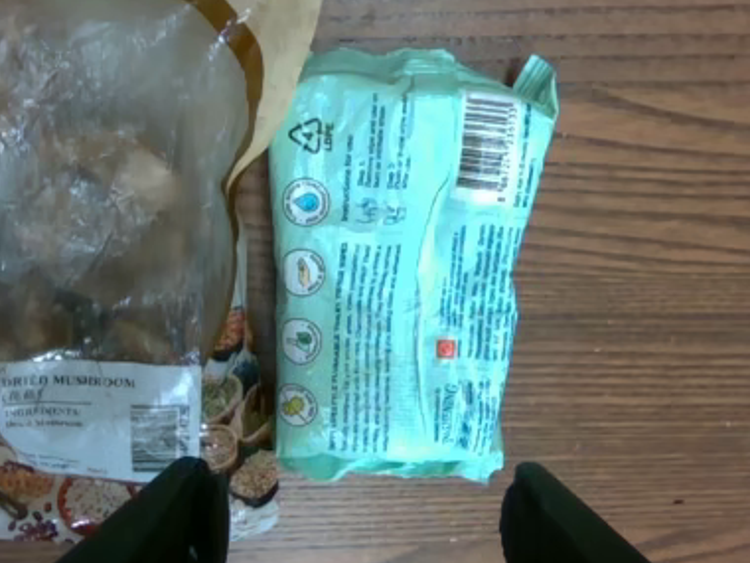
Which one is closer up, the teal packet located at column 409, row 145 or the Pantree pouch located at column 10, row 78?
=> The Pantree pouch.
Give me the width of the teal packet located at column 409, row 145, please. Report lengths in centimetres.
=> 6.3 centimetres.
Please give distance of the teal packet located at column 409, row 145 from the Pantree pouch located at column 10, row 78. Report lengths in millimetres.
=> 95 millimetres.
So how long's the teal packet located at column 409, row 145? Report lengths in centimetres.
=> 12.3 centimetres.
